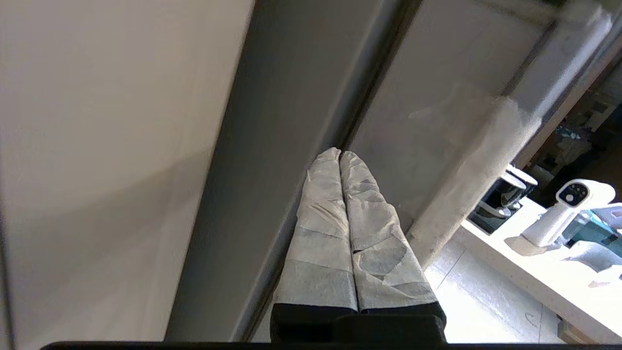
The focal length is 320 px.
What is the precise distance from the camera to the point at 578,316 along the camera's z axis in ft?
1.772

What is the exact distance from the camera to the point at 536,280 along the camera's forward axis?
55.7cm

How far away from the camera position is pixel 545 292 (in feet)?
1.824

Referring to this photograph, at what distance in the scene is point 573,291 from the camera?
0.565 metres

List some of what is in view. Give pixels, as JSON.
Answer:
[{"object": "panel", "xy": [437, 97]}]

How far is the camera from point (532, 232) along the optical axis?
59.2cm
